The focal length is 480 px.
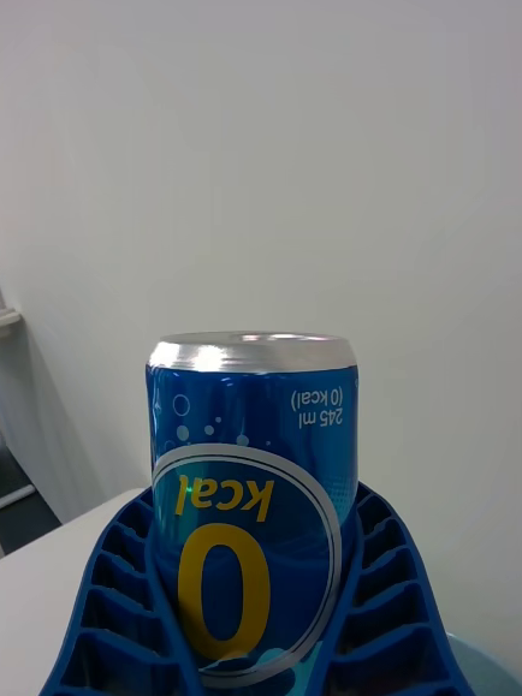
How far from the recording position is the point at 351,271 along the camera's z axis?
393mm

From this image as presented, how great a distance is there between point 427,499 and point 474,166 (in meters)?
0.27

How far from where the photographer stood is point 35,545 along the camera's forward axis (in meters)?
0.82

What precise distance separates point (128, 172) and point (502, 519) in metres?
0.58

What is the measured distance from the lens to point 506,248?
0.30 m

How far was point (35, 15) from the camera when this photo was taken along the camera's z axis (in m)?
0.73

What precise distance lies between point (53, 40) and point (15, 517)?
7.429 feet

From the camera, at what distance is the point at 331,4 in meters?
0.34

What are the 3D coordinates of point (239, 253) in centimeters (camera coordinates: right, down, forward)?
(-2.2, -10.0, 49.5)

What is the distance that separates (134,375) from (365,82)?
62.9 centimetres

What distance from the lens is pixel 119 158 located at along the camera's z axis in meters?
0.63

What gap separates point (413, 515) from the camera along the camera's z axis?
425mm

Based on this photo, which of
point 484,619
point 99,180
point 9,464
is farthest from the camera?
point 9,464

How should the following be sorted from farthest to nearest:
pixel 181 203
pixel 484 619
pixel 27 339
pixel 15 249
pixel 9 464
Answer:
pixel 9 464, pixel 27 339, pixel 15 249, pixel 181 203, pixel 484 619

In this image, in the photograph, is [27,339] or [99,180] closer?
[99,180]

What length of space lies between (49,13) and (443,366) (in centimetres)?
75.8

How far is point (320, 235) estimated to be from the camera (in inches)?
16.00

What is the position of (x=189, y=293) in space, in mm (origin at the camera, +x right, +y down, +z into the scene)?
(-91, -69, 597)

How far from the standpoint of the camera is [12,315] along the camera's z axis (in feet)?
4.53

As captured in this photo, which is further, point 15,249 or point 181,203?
point 15,249

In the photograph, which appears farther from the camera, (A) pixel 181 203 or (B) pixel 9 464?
(B) pixel 9 464

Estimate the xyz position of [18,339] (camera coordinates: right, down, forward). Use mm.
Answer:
(-785, -28, 1507)

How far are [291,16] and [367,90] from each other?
97mm
